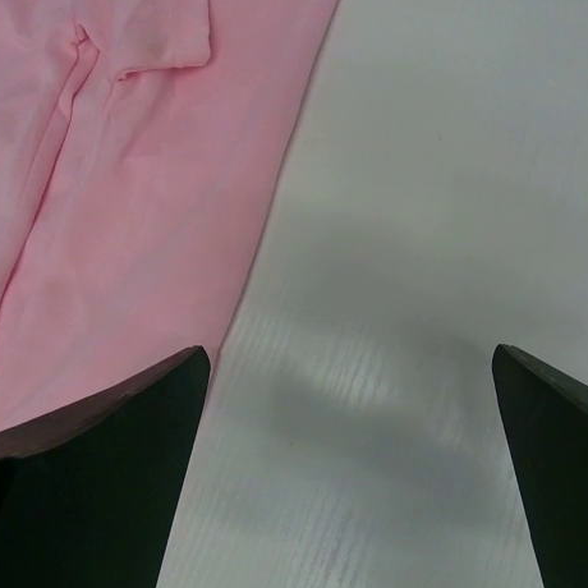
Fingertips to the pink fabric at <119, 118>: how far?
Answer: 6.9 inches.
